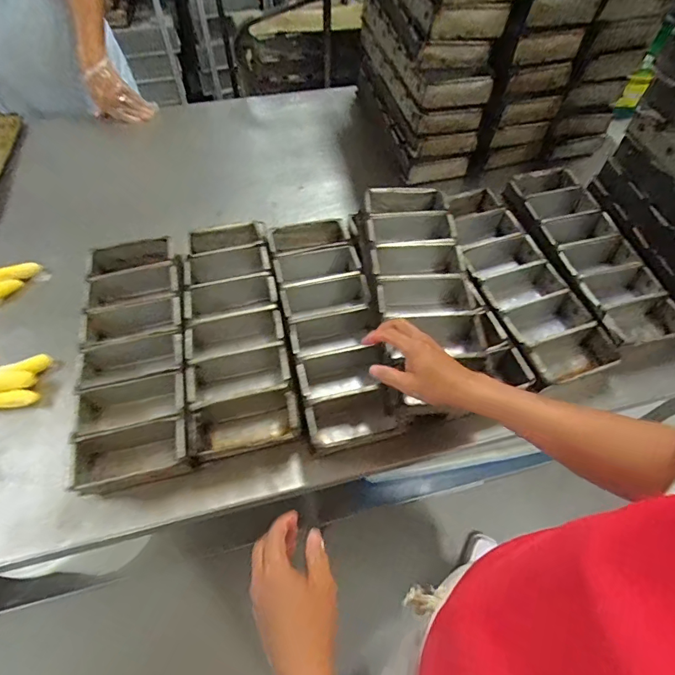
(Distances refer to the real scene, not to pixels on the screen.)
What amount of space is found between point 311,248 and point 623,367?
651mm

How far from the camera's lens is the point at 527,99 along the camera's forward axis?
37.64 inches

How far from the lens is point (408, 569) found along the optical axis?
4.329 feet

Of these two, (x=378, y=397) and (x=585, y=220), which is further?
(x=585, y=220)

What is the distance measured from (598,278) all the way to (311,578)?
791mm

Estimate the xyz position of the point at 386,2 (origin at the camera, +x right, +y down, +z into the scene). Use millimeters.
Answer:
(107, -736, 948)

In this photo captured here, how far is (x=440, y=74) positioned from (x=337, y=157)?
0.346m

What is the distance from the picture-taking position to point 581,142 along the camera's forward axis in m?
1.092

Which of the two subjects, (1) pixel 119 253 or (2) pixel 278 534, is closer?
(2) pixel 278 534

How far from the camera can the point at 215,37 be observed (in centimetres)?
190.3

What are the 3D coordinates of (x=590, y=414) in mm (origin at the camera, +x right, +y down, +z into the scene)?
(279, 84, 474)

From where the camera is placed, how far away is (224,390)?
2.418ft

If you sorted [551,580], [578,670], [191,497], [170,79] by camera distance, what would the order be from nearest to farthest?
[578,670]
[551,580]
[191,497]
[170,79]

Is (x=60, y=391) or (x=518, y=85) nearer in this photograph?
(x=60, y=391)

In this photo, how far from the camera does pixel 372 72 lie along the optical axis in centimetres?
110.4

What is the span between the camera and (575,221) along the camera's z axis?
0.929 m

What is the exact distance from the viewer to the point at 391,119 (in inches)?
40.70

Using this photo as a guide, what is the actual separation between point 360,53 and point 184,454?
1089mm

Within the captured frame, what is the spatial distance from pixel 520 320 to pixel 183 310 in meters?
0.630

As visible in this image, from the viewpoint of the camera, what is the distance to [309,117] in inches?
46.07

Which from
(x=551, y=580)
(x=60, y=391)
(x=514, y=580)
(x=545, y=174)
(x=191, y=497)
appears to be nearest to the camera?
(x=551, y=580)

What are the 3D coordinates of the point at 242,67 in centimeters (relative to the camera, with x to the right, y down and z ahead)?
(-31.9, -90.8, 145.0)

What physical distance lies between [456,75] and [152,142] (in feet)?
2.616
